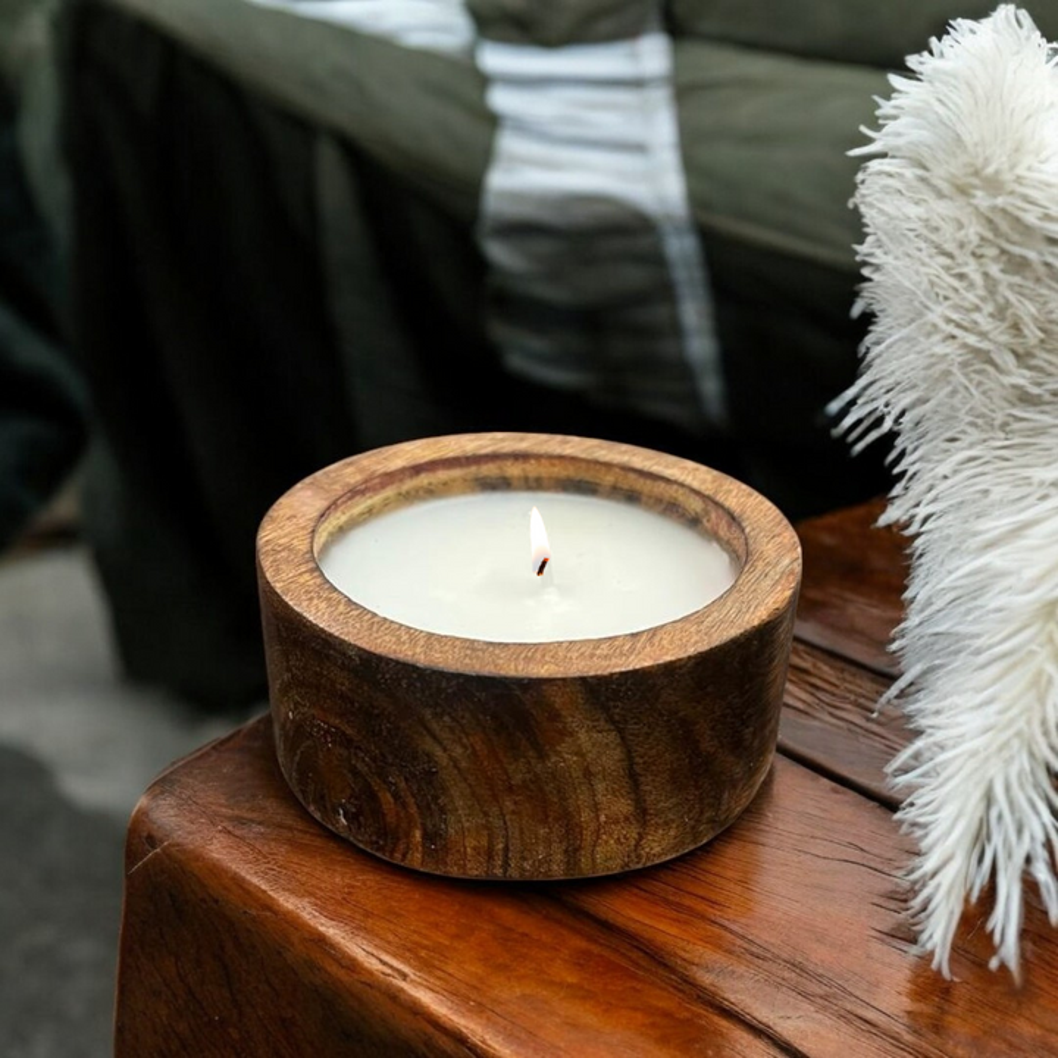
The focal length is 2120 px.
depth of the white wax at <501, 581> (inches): 20
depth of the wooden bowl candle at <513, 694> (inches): 18
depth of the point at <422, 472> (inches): 21
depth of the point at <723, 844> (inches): 19
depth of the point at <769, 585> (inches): 19
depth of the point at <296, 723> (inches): 19
